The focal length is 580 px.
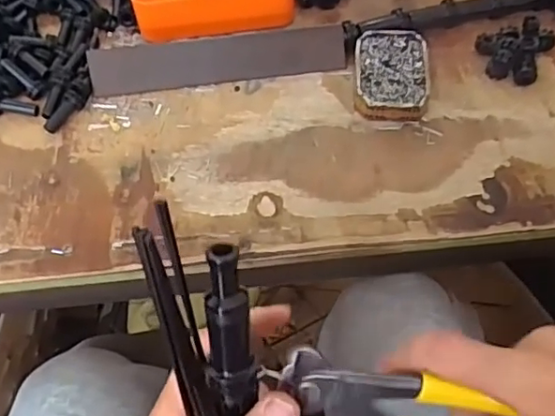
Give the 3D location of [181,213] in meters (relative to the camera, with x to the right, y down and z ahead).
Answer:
(-0.071, 0.004, 0.438)

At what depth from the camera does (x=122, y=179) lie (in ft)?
1.501

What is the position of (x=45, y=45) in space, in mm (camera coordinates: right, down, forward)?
(-202, -142, 519)

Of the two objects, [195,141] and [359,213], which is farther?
[195,141]

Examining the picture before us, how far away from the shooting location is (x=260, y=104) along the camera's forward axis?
1.614 feet

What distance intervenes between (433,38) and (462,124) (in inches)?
3.90

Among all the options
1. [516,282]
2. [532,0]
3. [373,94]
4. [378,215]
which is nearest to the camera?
[378,215]

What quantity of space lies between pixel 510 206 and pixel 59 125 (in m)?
0.362

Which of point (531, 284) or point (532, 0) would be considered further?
point (531, 284)

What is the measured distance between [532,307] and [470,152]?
2.813ft

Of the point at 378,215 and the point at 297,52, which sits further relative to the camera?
the point at 297,52

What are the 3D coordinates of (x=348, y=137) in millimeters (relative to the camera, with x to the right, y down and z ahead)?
(58, -58, 473)

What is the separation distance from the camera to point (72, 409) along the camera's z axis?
0.414m

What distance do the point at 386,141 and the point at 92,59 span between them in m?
0.259

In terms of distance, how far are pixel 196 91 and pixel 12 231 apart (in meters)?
0.185

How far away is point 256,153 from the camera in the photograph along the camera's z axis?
1.536 feet

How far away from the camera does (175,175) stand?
459 mm

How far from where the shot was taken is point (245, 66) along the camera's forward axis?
507 mm

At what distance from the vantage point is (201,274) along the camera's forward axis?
0.422 m

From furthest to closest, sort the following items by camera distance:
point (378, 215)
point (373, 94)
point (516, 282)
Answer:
1. point (516, 282)
2. point (373, 94)
3. point (378, 215)

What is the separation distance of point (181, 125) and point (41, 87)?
4.73 inches

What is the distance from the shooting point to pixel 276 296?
1.186 meters

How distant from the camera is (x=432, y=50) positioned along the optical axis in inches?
20.30
